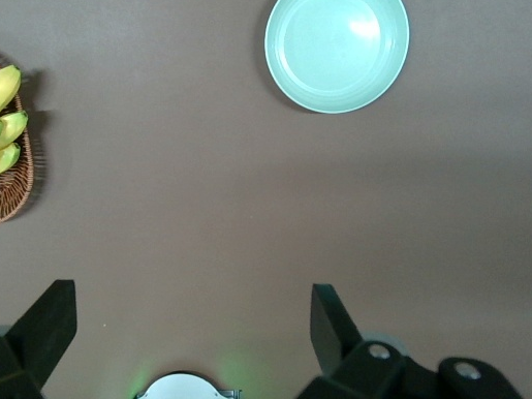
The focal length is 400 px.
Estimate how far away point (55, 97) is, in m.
0.606
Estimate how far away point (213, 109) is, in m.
0.604
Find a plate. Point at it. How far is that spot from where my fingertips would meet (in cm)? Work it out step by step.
Where the fingertips would meet: at (194, 306), depth ≈ 16.4 cm
Plate: at (336, 39), depth ≈ 57.0 cm
Ahead = object depth - fingertip depth = 57.0 - 16.4 = 40.6 cm
Right of the fingertips ≈ 17.7 cm
Down from the fingertips ≈ -22.7 cm
Straight-line distance = sqrt(ahead^2 + right^2 + down^2) = sqrt(40.6^2 + 17.7^2 + (-22.7)^2) = 49.8 cm
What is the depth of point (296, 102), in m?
0.580
